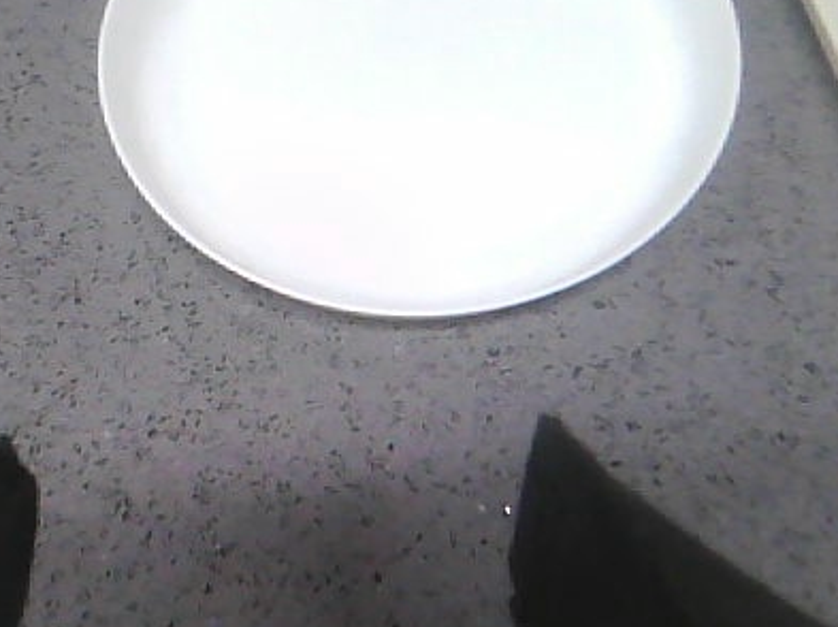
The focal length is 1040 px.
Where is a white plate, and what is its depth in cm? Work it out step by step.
Pixel: (423, 60)
Edge pixels: (101, 65), (738, 65)
Span in the image = 738 - 101 = 637 px
Real span ≈ 18.2 cm
Distance from the camera = focal length · real span / span in the image = 1040 · 18.2 / 637 = 29.7 cm
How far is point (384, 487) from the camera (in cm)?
26.4
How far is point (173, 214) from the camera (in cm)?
29.0
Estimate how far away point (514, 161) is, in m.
0.307
